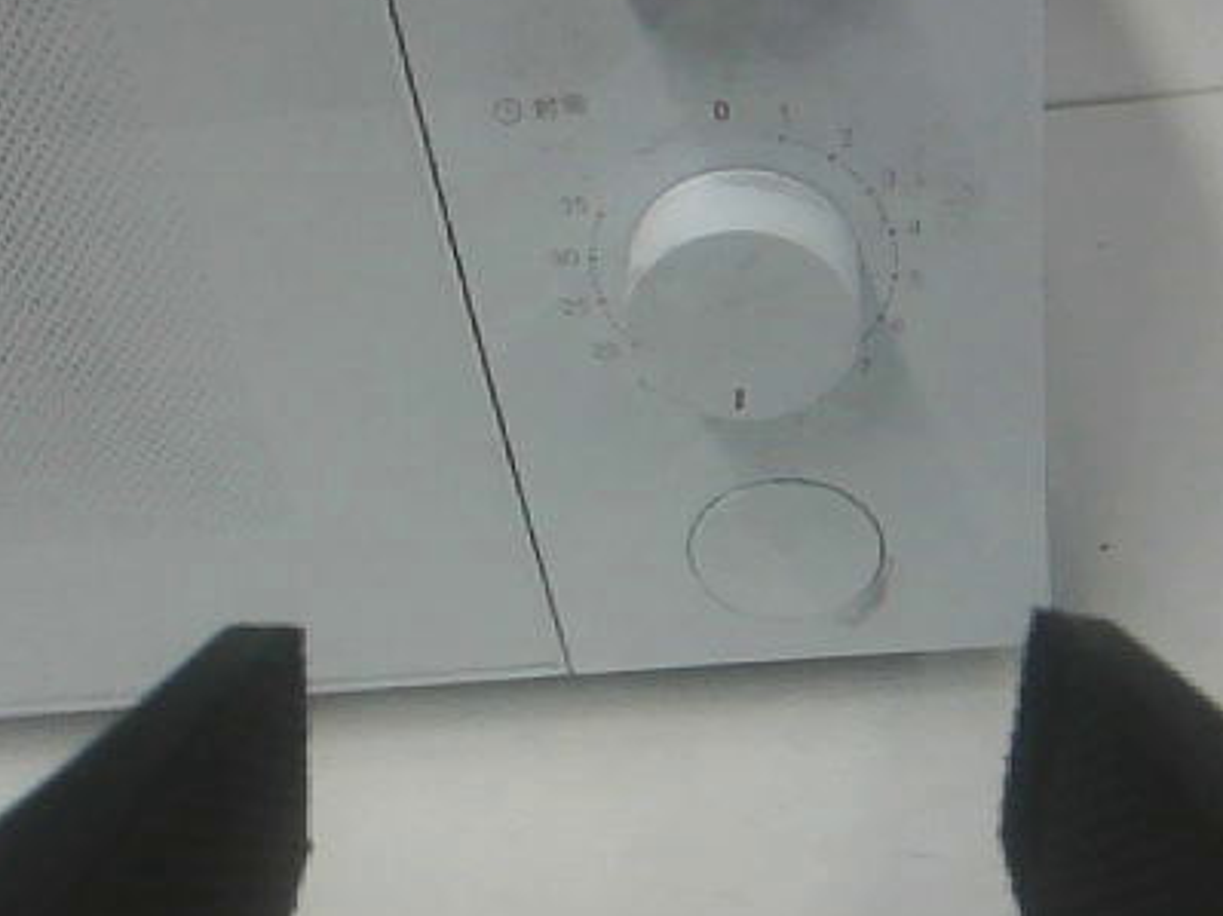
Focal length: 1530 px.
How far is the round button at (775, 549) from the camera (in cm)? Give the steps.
True size: about 3.6 cm
Endpoints: (688, 549), (884, 549)
Size in the image = 884 - 688 = 196 px
Distance from the camera = focal length * true size / size in the image = 1530 * 3.6 / 196 = 28.1 cm
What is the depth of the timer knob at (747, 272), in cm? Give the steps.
True size: about 4.0 cm
Endpoints: (747, 170), (747, 421)
Size in the image = 421 - 170 = 251 px
Distance from the camera = focal length * true size / size in the image = 1530 * 4.0 / 251 = 24.4 cm
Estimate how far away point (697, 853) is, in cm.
28.4
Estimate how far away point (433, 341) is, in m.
0.260
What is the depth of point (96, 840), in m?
0.084
